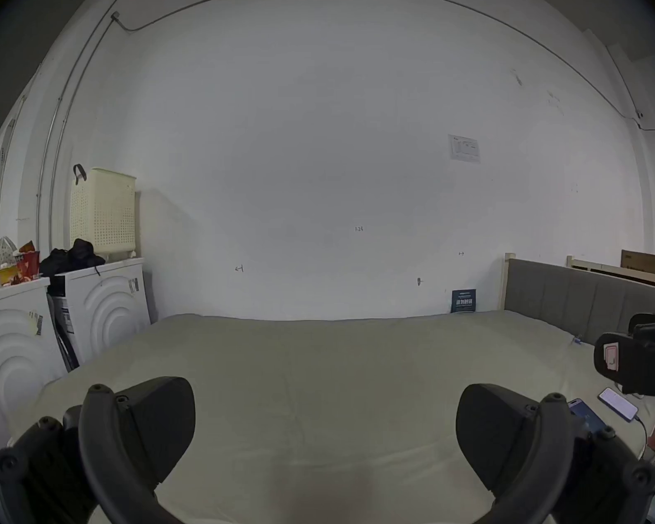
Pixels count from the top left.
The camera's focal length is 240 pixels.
closer to camera: the surface at (376,381) or the surface at (225,297)?
=> surface at (376,381)
So how far away from us is the surface at (458,142) in this picture (m)? Number only.
=> 1.156
What's the depth of the surface at (343,192) in this frame (m)? Number only.
=> 1.180
